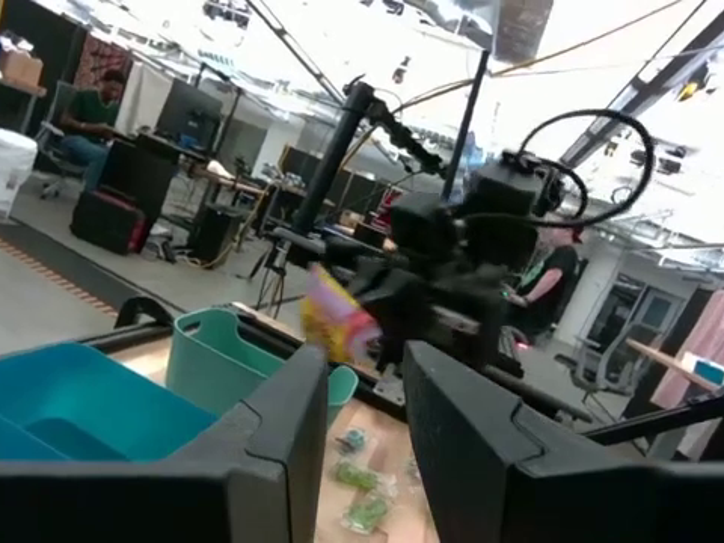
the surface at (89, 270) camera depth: 3.2 m
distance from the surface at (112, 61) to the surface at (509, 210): 5.1 m
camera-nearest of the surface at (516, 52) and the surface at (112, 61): the surface at (516, 52)
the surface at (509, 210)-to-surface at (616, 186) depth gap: 4.3 m
